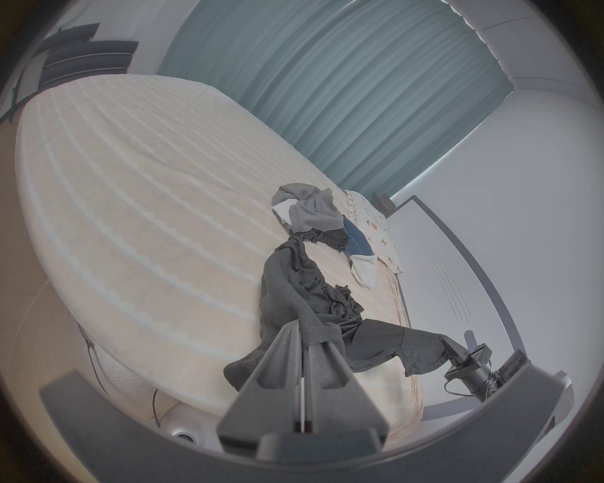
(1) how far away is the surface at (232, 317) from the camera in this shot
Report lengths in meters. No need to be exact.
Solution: 0.25
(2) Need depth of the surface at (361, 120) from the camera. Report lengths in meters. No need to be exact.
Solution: 1.22
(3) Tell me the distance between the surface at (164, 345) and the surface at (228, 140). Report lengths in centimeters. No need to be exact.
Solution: 71
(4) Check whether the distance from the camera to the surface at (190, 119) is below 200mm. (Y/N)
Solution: N
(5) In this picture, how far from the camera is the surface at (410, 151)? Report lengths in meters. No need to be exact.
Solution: 1.29
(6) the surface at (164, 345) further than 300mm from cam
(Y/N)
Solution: N
